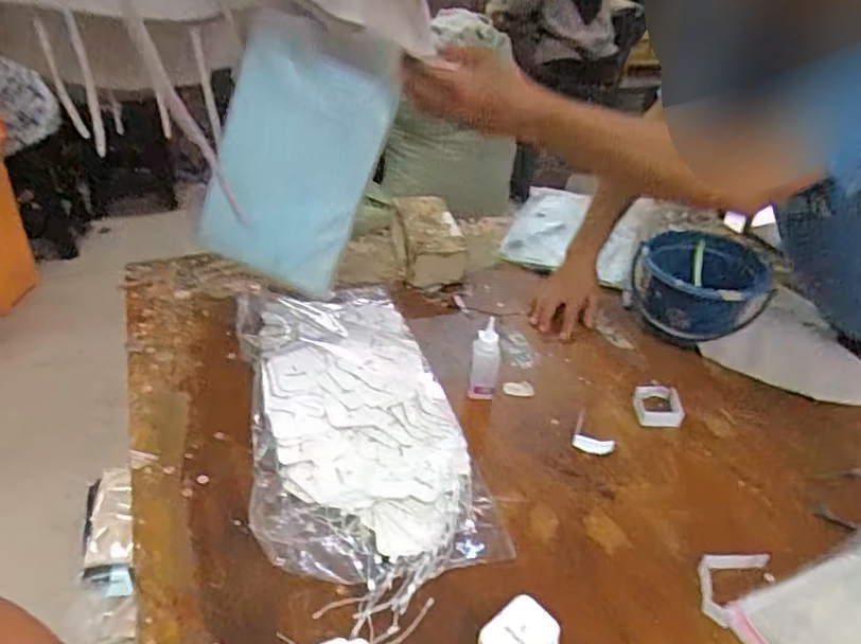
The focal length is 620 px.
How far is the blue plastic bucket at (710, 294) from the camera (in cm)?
102.3
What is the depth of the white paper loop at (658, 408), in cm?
89.3
